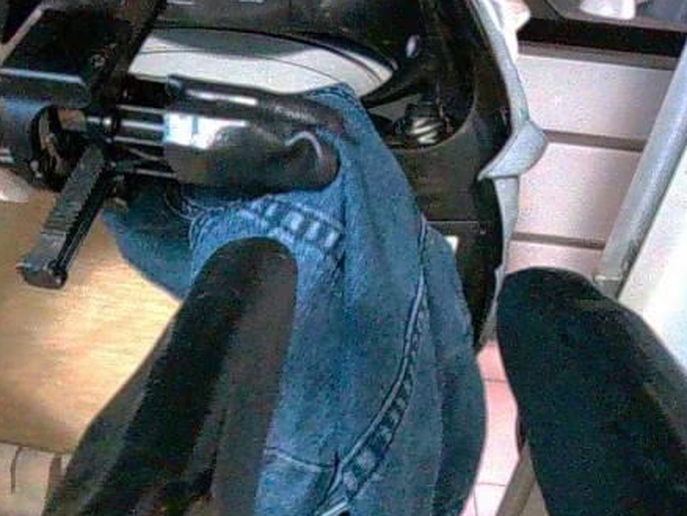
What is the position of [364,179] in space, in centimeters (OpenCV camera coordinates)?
(0.7, -2.5, 20.4)

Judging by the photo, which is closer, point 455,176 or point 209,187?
point 209,187

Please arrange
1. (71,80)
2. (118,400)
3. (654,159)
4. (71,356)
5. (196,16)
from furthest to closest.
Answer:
1. (196,16)
2. (71,356)
3. (654,159)
4. (71,80)
5. (118,400)

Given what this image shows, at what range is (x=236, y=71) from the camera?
0.816m

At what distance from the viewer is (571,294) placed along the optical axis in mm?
88

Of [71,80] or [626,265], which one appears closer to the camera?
[71,80]

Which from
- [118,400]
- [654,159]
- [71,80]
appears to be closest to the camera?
[118,400]

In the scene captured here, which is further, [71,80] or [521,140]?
[521,140]

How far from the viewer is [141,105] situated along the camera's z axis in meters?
0.195

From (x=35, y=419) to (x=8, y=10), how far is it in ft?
1.449

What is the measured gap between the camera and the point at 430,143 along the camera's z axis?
40.6cm

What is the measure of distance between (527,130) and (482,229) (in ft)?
0.238

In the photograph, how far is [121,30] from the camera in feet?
0.631

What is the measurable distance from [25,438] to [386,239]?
1.501 ft

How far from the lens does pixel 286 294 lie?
102 mm

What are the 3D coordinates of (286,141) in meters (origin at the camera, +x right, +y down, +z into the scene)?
(-0.017, -0.035, 0.192)

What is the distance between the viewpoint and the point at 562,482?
81mm

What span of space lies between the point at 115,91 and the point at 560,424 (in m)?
0.163

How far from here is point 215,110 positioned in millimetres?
190

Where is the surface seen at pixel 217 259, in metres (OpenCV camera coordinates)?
(-0.019, 0.000, 0.094)

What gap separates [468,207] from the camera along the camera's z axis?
0.418 metres

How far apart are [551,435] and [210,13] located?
0.725m
